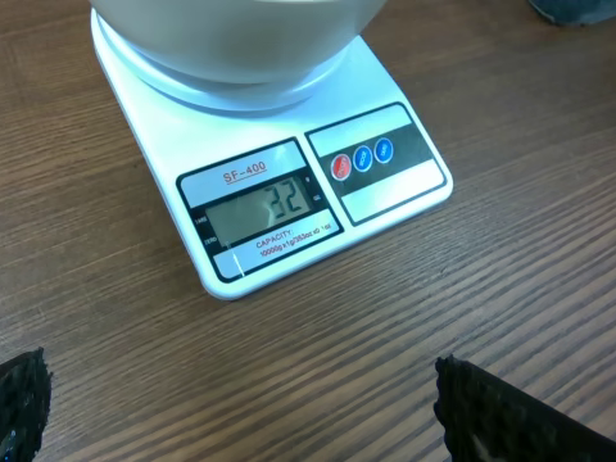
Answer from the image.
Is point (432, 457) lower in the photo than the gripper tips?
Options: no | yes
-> yes
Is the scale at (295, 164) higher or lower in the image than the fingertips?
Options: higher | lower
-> higher
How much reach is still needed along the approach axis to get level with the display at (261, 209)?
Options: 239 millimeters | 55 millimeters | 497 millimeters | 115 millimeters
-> 115 millimeters
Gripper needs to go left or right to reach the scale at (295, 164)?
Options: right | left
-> right
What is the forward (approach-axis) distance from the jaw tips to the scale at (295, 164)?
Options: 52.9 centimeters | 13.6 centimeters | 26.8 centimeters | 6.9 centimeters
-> 13.6 centimeters
